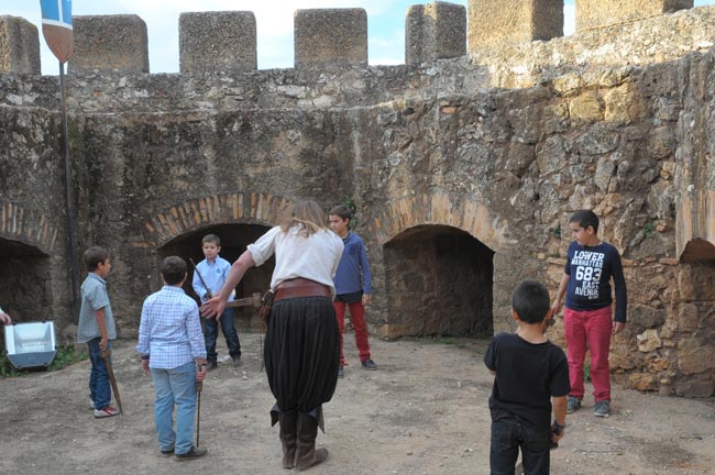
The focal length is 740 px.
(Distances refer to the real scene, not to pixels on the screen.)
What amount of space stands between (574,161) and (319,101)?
4.42 m

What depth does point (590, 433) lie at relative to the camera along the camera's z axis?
4422 millimetres

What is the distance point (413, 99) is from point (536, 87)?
4.20 feet

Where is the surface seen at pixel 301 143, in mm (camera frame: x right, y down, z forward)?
(-554, -937, 7359)

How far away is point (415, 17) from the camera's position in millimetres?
9234

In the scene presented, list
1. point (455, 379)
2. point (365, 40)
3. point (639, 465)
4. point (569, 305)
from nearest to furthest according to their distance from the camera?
point (639, 465) < point (569, 305) < point (455, 379) < point (365, 40)

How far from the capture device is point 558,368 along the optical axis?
2.95 meters

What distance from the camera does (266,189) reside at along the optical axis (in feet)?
24.0

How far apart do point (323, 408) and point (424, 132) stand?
2.77 m

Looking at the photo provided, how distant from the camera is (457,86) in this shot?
909cm

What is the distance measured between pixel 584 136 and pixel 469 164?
111 cm

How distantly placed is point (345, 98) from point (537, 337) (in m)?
6.63

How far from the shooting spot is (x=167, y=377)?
13.5 feet

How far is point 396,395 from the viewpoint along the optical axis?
17.7 feet

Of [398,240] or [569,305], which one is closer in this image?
[569,305]

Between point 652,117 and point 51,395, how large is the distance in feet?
15.9

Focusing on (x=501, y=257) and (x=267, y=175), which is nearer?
(x=501, y=257)

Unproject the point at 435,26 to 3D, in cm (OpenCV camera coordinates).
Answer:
(96, -261, 916)

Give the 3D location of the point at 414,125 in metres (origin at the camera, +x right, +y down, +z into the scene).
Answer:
(0.52, -1.02, 6.71)

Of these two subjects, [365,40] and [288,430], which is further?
[365,40]

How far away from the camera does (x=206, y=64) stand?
907 cm

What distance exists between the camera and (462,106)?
6.34 m

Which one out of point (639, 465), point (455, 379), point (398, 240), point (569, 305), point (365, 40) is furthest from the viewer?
point (365, 40)
